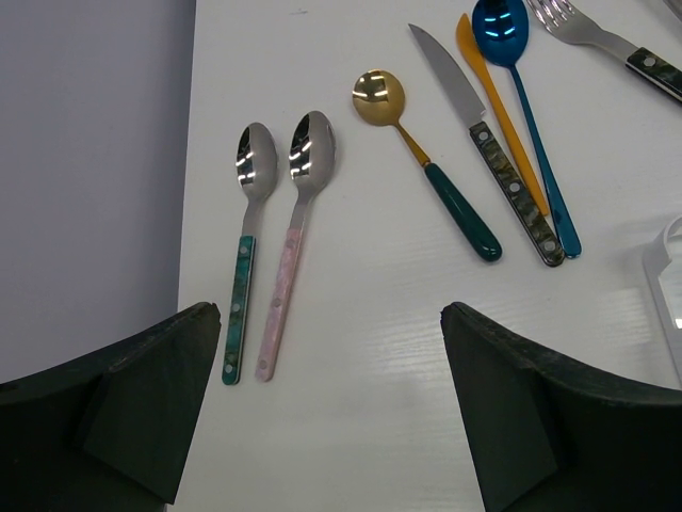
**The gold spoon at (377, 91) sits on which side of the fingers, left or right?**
right

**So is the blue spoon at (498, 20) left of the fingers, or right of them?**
right

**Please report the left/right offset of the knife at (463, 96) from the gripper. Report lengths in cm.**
9.7 centimetres right

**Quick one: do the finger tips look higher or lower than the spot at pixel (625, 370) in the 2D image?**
higher

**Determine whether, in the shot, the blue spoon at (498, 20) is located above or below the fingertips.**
above

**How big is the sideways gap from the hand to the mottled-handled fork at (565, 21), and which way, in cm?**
17.1 centimetres right

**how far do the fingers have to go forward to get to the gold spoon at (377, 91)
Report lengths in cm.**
22.6 centimetres

